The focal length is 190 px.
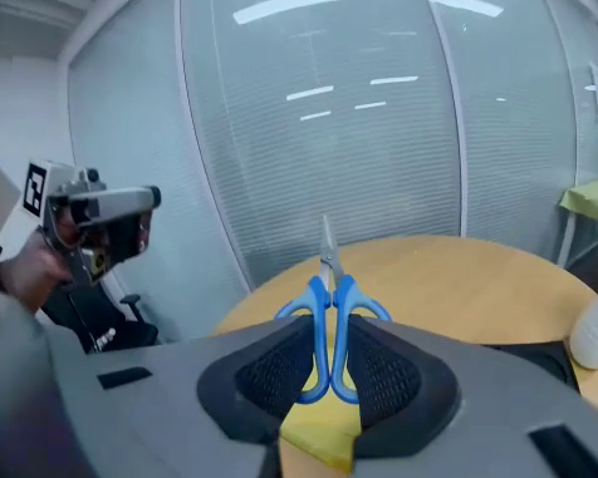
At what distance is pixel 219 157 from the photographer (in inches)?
29.61

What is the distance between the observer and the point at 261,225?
847 mm

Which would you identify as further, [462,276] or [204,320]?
[204,320]

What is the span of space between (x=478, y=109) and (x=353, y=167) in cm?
62.4

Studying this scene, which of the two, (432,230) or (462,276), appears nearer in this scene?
(462,276)

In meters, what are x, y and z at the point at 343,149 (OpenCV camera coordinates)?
(0.164, -0.342, 0.666)

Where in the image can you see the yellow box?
[319, 438]

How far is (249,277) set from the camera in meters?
0.971

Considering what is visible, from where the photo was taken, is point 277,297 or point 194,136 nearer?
point 277,297

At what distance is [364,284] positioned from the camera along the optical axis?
1.697ft

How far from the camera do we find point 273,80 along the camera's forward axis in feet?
1.965

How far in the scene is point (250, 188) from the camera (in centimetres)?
78.9

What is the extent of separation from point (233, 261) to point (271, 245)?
0.218 metres

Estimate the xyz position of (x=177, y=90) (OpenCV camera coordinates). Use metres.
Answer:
(-0.560, -0.628, 0.645)

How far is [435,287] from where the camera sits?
1.326 ft

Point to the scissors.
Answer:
(331, 276)

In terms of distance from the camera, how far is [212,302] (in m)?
1.086

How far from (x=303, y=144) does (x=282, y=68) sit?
1.048ft

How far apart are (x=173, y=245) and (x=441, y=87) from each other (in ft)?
4.774
